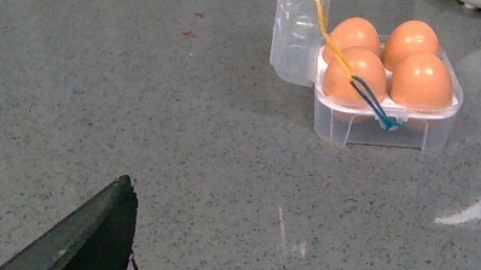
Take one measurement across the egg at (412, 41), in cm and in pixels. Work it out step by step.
Actual size ≈ 3.9 cm
Edges: (384, 50), (435, 34)
Size in the image = √((435 − 384)² + (50 − 34)²) = 53 px
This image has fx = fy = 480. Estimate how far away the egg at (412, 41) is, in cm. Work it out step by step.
Depth = focal length × actual size / size in the image = 480 × 3.9 / 53 = 35.3 cm
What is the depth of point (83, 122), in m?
0.34
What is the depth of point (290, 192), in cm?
29.2
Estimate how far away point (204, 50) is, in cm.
43.9
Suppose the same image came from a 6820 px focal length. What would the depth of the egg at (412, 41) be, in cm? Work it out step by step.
Depth = focal length × actual size / size in the image = 6820 × 3.9 / 53 = 501.8 cm
